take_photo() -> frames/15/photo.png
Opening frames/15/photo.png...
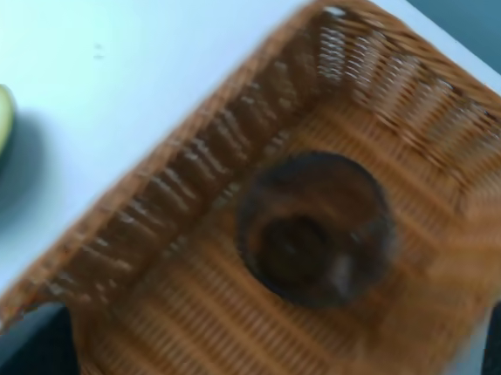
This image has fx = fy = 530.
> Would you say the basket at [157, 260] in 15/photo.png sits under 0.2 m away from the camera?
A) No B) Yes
A
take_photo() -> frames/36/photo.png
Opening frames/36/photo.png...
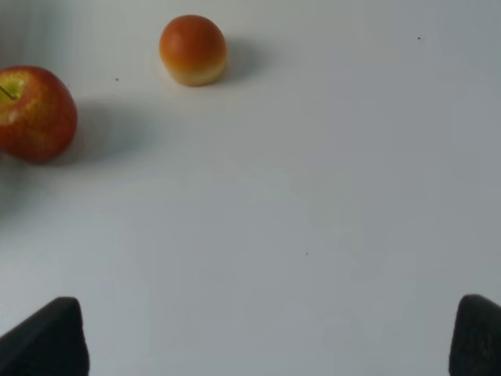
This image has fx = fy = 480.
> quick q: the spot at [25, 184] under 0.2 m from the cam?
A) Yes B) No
B
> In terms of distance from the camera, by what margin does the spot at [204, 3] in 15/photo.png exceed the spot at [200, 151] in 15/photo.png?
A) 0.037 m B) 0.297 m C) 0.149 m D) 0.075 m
D
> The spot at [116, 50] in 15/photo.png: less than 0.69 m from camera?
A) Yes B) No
A
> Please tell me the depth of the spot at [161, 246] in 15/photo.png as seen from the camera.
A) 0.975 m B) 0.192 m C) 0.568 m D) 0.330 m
D
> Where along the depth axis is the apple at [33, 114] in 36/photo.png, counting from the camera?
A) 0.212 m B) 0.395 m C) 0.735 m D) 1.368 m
B
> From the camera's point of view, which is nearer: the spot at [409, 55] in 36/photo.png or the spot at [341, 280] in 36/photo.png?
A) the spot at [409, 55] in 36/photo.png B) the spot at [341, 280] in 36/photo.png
B
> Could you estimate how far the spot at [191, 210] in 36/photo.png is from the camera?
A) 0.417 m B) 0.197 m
A
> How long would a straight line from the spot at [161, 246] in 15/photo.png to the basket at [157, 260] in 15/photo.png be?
0.010 m
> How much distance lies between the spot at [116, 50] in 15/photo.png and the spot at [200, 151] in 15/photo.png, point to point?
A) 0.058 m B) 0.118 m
B
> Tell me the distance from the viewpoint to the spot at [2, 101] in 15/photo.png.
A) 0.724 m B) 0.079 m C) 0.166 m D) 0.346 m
D
